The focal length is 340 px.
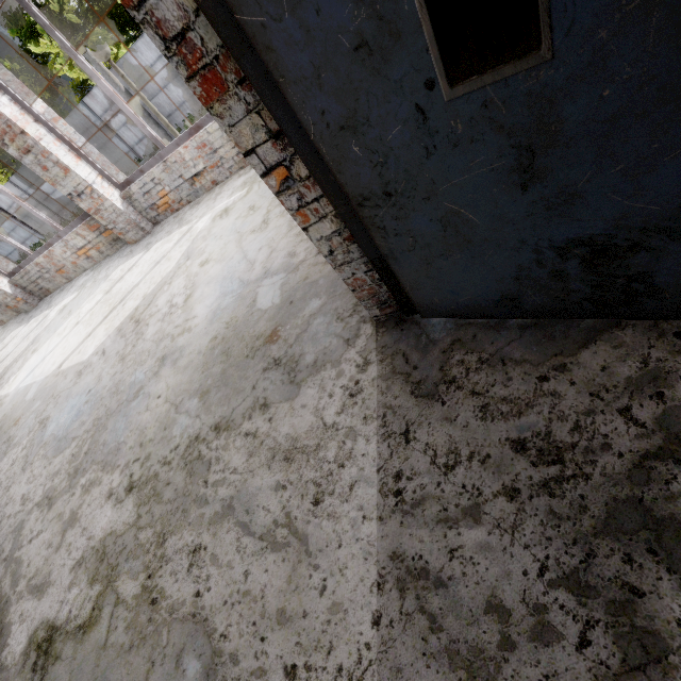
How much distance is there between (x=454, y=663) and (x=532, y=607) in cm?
32

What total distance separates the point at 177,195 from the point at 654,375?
6.48 metres

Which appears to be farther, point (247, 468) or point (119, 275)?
point (119, 275)

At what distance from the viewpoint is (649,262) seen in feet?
3.73

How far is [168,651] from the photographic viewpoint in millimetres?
1689

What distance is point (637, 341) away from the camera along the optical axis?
1.34 meters

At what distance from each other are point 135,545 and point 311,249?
8.21ft

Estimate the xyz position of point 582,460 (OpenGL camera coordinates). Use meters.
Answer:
(0.88, -0.43, -1.24)

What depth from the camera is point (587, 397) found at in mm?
1330

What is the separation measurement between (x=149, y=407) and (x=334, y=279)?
2.00 m

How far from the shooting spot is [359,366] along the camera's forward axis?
2.01m

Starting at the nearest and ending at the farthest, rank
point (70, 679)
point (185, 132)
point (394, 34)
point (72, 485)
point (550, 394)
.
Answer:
point (394, 34) → point (550, 394) → point (70, 679) → point (72, 485) → point (185, 132)

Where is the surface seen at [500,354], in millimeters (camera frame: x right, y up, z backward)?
(753, -68, -1602)

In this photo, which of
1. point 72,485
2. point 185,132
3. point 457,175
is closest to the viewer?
point 457,175

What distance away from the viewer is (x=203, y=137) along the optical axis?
495cm

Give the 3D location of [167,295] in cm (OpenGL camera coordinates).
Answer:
(-212, 56, -418)

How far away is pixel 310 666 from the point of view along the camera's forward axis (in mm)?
1342

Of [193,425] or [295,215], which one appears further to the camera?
[193,425]

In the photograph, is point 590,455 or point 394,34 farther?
point 590,455

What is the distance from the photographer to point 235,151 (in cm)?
508

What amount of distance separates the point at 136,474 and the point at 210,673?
4.97ft

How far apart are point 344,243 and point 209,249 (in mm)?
3182

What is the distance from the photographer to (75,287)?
7090 millimetres
